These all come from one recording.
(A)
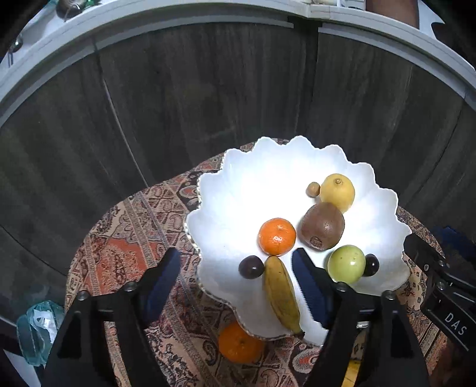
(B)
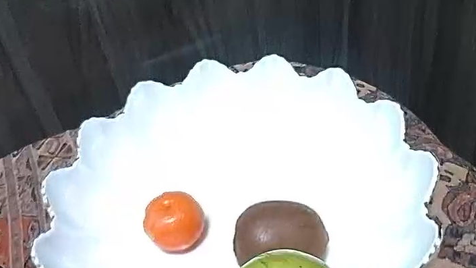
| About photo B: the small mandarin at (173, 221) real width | 48 mm |
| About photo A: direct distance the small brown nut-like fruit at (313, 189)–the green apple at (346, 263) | 131 mm |
